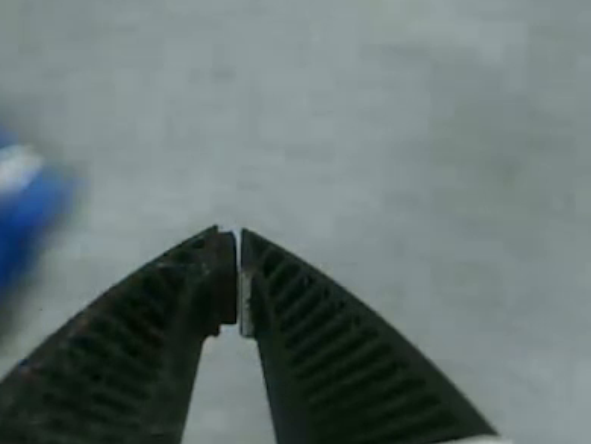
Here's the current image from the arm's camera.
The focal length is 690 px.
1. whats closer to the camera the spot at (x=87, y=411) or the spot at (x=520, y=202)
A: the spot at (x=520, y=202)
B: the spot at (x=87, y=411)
B
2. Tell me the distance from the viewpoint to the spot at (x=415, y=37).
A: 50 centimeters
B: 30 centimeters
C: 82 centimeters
B
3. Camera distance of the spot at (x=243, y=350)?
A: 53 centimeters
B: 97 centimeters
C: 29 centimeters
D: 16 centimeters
C
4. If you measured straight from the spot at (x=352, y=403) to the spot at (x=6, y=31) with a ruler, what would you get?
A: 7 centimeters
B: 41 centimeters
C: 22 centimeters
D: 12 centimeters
C
